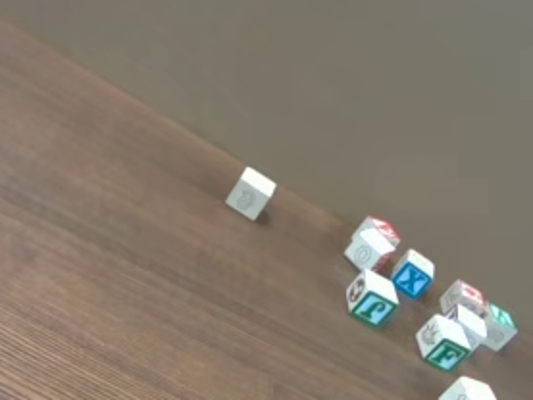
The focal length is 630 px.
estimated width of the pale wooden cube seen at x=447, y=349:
4 centimetres
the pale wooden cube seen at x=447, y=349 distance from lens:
52 centimetres
